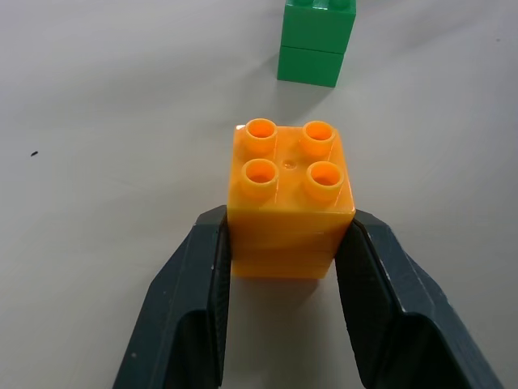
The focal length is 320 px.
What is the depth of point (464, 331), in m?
0.058
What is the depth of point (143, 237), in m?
0.105
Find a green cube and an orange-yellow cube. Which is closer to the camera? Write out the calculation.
Green cube: pixel (301, 65), depth ≈ 15.6 cm
Orange-yellow cube: pixel (290, 207), depth ≈ 7.8 cm
Compare the depths: 7.8 < 15.6
Answer: orange-yellow cube
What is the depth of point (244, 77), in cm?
16.3
